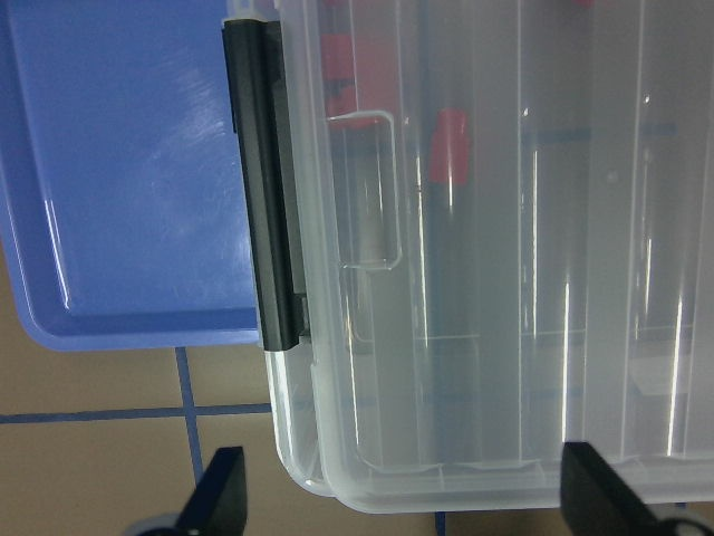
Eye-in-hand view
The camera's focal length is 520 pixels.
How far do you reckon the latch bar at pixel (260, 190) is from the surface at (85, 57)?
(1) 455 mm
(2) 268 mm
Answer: 2
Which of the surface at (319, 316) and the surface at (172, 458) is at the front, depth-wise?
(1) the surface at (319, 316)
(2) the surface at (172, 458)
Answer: 1
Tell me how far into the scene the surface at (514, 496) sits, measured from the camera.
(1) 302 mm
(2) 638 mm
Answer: 1
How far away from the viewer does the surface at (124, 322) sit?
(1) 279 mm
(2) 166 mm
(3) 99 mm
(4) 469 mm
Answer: 4
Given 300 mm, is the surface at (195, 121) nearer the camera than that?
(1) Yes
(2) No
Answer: 2
